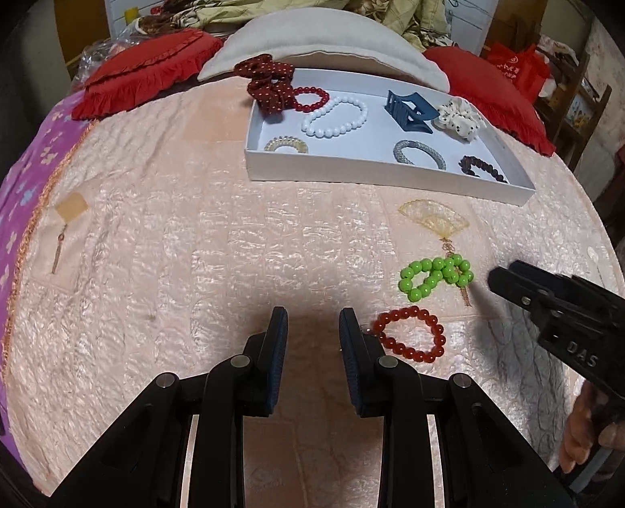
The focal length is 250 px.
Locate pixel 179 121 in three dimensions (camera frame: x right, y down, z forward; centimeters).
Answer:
(-16.9, -17.0, 25.2)

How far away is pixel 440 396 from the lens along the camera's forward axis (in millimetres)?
65

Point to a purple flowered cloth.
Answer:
[21, 183]

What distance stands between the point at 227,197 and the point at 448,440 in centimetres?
21.0

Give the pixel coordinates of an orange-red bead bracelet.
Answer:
(414, 313)

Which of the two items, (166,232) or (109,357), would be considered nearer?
(109,357)

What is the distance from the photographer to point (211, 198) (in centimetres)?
19.4

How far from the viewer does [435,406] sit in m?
0.064

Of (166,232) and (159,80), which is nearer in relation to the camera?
(166,232)

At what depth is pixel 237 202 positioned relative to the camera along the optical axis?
19.3 cm

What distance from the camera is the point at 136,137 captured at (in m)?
0.239

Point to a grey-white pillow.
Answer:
(323,42)

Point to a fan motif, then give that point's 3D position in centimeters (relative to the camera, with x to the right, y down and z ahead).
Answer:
(434, 221), at (10.9, -2.9, 20.3)

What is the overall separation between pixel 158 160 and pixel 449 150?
13.50 inches

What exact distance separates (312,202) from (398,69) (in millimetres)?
315

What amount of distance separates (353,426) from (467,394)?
0.293 feet

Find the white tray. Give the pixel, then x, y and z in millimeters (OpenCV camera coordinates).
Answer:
(355, 171), at (36, -70, 201)

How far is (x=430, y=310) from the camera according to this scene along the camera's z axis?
6.37 inches

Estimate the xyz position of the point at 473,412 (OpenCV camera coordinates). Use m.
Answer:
(0.049, 0.048, 0.052)

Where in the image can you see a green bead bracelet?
[436,273]

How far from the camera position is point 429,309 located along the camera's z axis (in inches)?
6.38

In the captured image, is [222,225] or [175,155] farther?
[175,155]

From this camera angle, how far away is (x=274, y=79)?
0.797 ft
